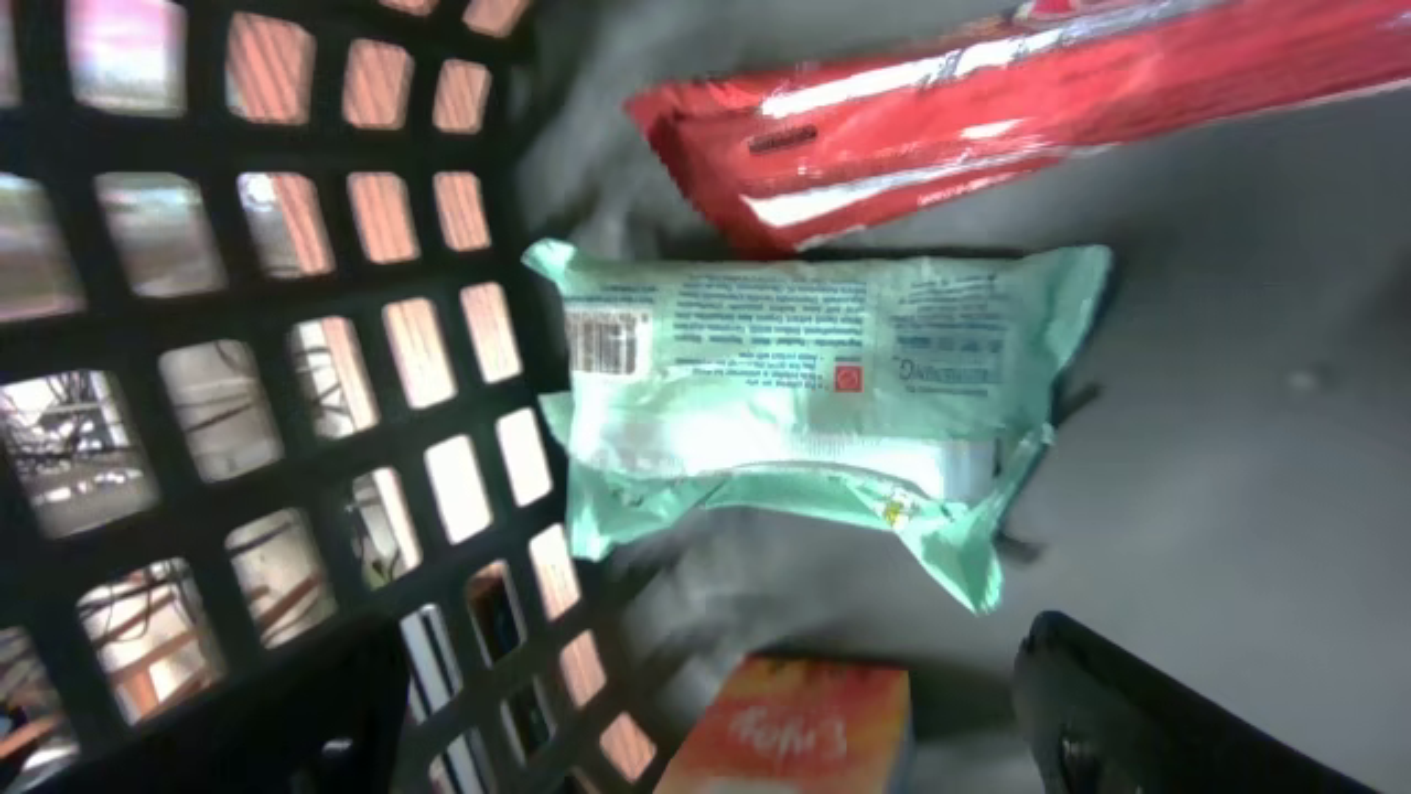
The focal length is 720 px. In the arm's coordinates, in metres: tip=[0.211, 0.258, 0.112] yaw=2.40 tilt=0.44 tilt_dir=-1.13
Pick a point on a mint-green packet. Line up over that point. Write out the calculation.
Mint-green packet: at (810, 389)
Going straight down, the gripper lands at: (829, 474)
Offset right in the image ≈ -0.006 m
Offset up in the image ≈ 0.018 m
Image right, in the arm's axes = (cos(yaw), sin(yaw)) = (cos(2.40), sin(2.40)) = (-0.737, 0.675)
Image up, in the arm's axes = (-sin(yaw), cos(yaw)) = (-0.675, -0.737)
Move = offset right × image right + offset up × image up = -0.006 × (-0.737, 0.675) + 0.018 × (-0.675, -0.737) = (-0.008, -0.017) m
Goal = tip + move = (0.211, 0.258) + (-0.008, -0.017) = (0.203, 0.241) m
Length of the move = √((-0.008)² + (-0.017)²) = 0.019 m
Lined up before the move (within 0.02 m)? 0.019 < 0.02, so yes
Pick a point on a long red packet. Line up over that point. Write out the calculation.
Long red packet: at (810, 151)
Going straight down, the gripper lands at: (829, 474)
Offset right in the image ≈ -0.013 m
Offset up in the image ≈ 0.066 m
Image right, in the arm's axes = (cos(yaw), sin(yaw)) = (cos(2.40), sin(2.40)) = (-0.737, 0.675)
Image up, in the arm's axes = (-sin(yaw), cos(yaw)) = (-0.675, -0.737)
Move = offset right × image right + offset up × image up = -0.013 × (-0.737, 0.675) + 0.066 × (-0.675, -0.737) = (-0.035, -0.057) m
Goal = tip + move = (0.211, 0.258) + (-0.035, -0.057) = (0.176, 0.201) m
Length of the move = √((-0.035)² + (-0.057)²) = 0.067 m
Lined up before the move (within 0.02 m)? 0.067 ≥ 0.02, so no
